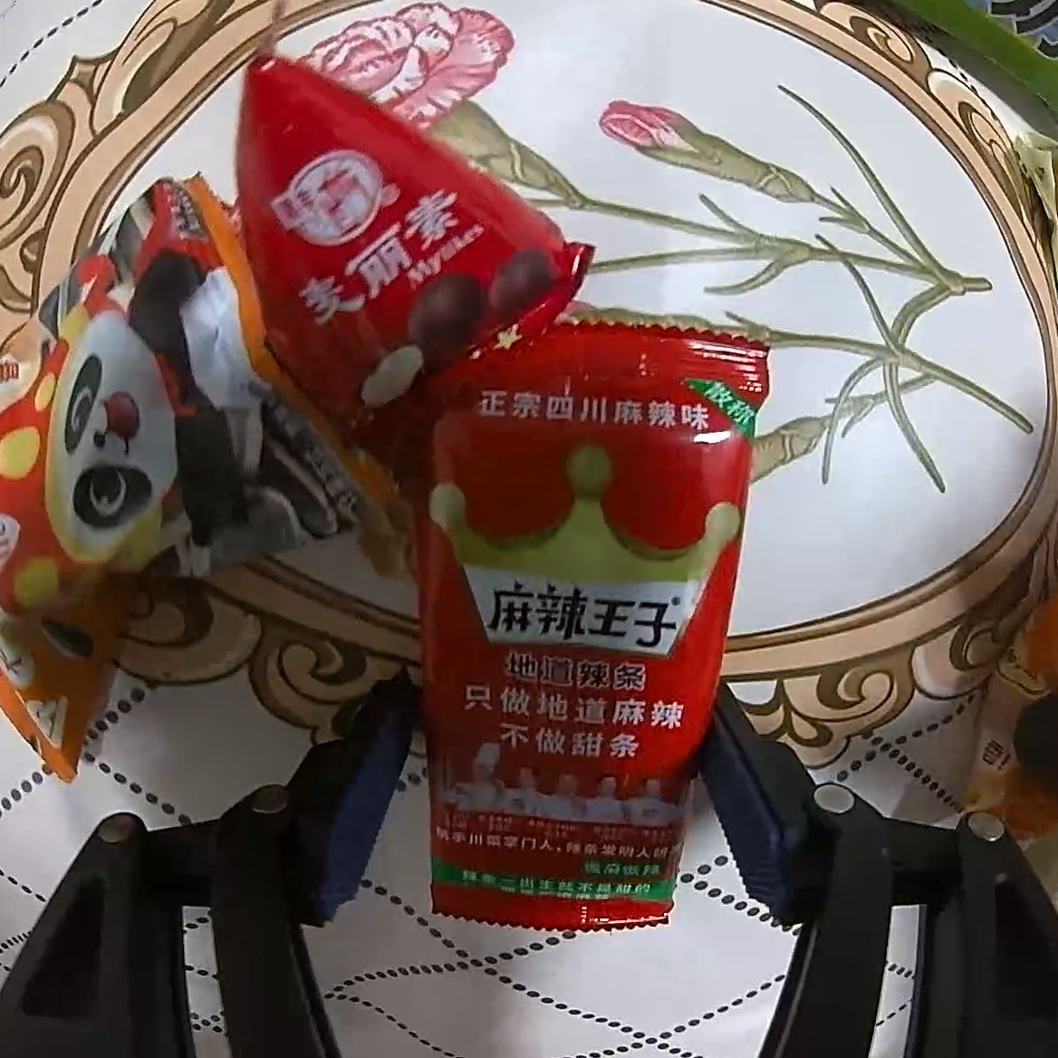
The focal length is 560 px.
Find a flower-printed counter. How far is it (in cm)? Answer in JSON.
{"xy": [725, 110], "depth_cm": 10.2}
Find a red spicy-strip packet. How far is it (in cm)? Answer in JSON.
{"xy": [580, 599], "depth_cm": 8.4}
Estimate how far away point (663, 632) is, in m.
0.086
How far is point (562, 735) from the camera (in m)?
0.090
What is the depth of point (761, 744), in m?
0.087
